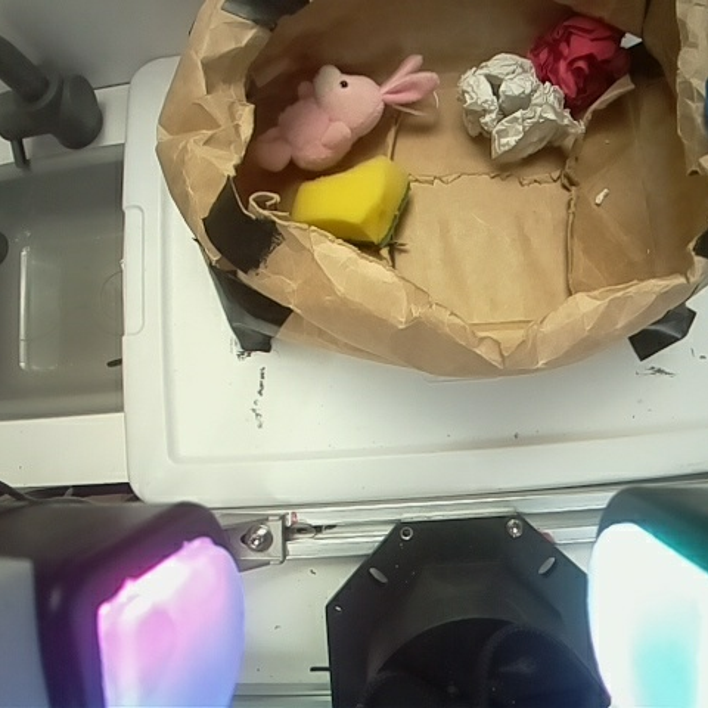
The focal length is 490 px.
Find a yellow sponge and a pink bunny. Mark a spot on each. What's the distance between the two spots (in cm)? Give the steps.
Yellow sponge: pixel (351, 201), depth ≈ 25.1 cm
Pink bunny: pixel (332, 115), depth ≈ 26.2 cm
Gap across the image ≈ 5.3 cm
Depth gap = 26.2 - 25.1 = 1.1 cm
Total distance = √(gap across the image² + depth gap²) = √(5.3² + 1.1²) = 5.4 cm
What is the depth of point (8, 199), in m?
0.31
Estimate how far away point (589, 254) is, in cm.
27.5
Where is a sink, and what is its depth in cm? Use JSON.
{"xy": [25, 311], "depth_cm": 30.3}
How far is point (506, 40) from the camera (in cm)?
28.6
